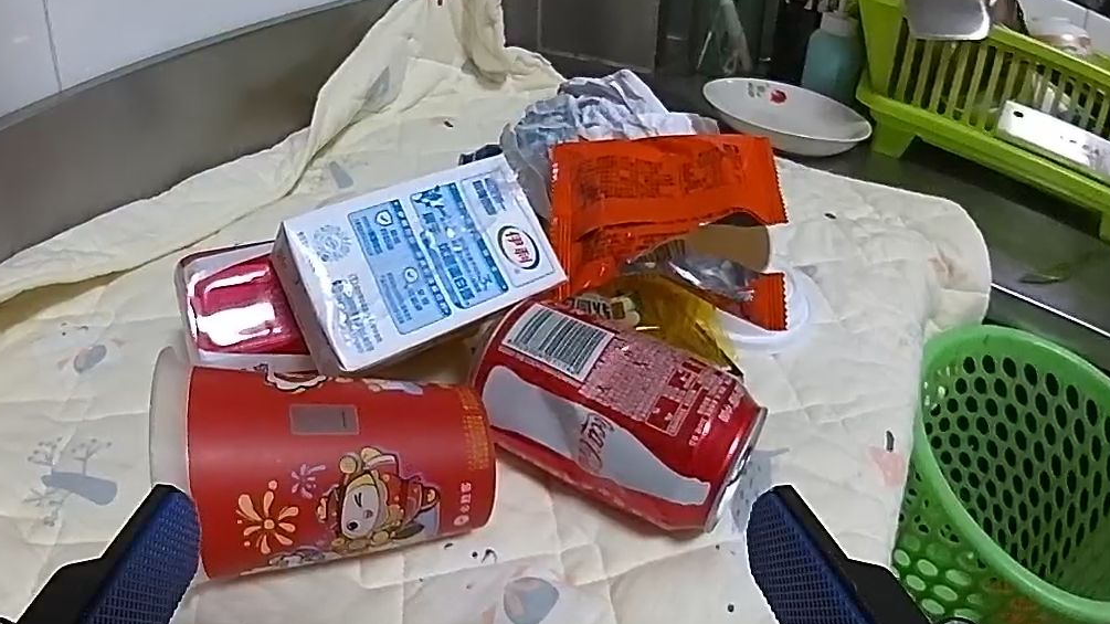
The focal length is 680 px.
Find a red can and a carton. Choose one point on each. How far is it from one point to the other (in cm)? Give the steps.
Red can: pixel (610, 418), depth ≈ 23.8 cm
Carton: pixel (419, 270), depth ≈ 26.4 cm
Gap across the image ≈ 8.8 cm
Depth gap = 26.4 - 23.8 = 2.6 cm
Straight-line distance = sqrt(gap across the image^2 + depth gap^2) = sqrt(8.8^2 + 2.6^2) = 9.2 cm
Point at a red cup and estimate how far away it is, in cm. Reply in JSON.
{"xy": [337, 477], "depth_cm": 20.8}
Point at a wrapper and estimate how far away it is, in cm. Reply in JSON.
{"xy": [643, 198], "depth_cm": 29.2}
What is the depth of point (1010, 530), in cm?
45.0
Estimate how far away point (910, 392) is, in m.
0.324
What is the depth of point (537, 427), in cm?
25.8
